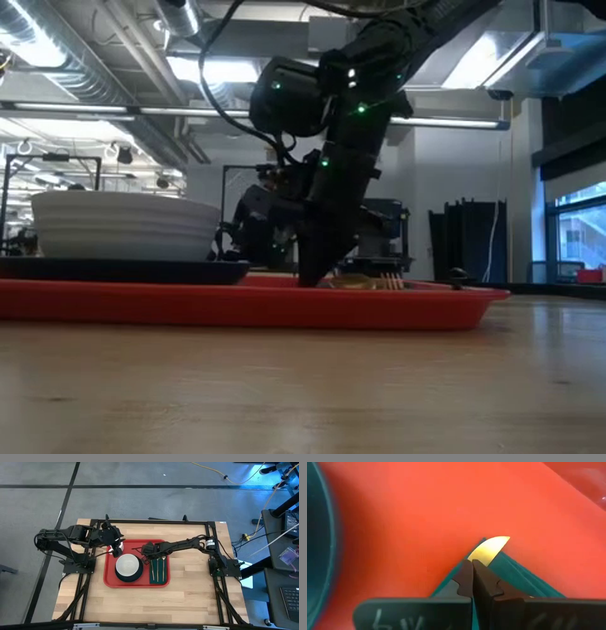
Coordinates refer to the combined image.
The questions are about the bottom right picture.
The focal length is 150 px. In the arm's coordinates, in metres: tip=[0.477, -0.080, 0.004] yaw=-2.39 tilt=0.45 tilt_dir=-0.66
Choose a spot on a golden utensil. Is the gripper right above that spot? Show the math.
Golden utensil: at (490, 548)
Going straight down, the gripper lands at: (470, 570)
Error right in the image ≈ 0.016 m
Error up in the image ≈ 0.017 m
Image right, in the arm's axes = (cos(yaw), sin(yaw)) = (cos(-2.39), sin(-2.39)) = (-0.731, -0.683)
Image up, in the arm's axes = (-sin(yaw), cos(yaw)) = (0.683, -0.731)
Move = error right × image right + error up × image up = 0.016 × (-0.731, -0.683) + 0.017 × (0.683, -0.731) = (0.000, -0.023) m
Goal = tip + move = (0.477, -0.080) + (0.000, -0.023) = (0.477, -0.103) m
Length of the move = √(0.000² + (-0.023)²) = 0.023 m
Lined up (within 0.02 m)? 0.023 ≥ 0.02, so no
